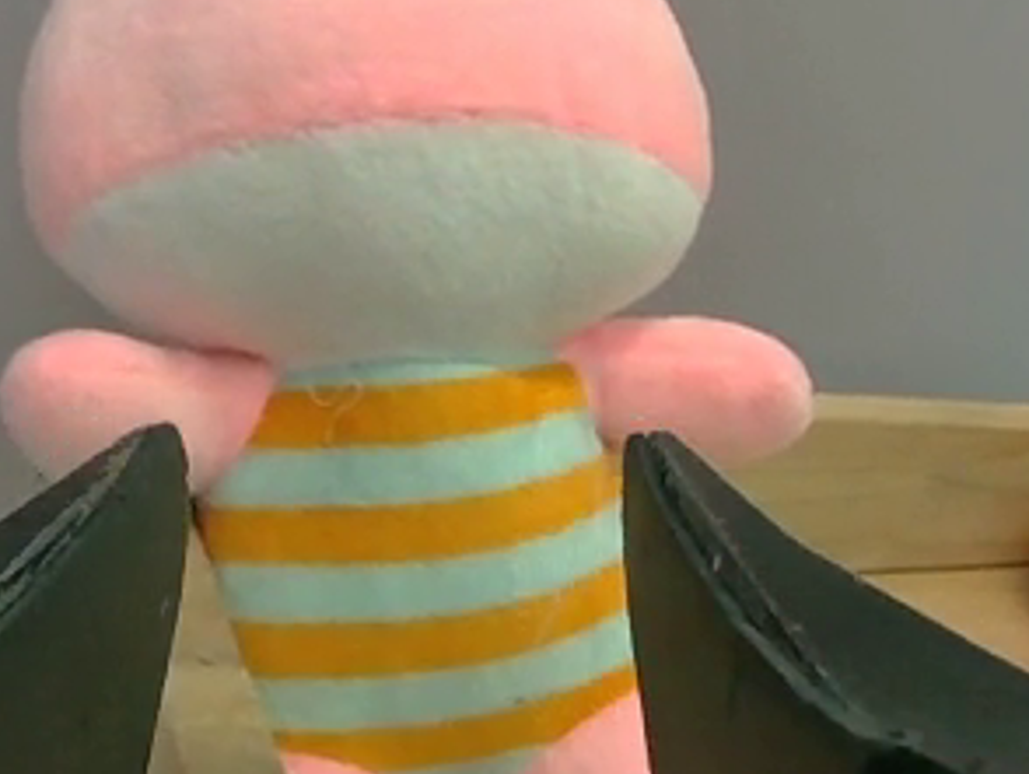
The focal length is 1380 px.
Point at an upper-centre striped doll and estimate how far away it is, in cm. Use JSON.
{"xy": [365, 124], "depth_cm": 20.0}
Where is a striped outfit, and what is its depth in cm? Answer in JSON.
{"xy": [411, 527], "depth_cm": 21.9}
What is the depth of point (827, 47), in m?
0.43
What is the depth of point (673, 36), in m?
0.23
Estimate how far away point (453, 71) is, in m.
0.20
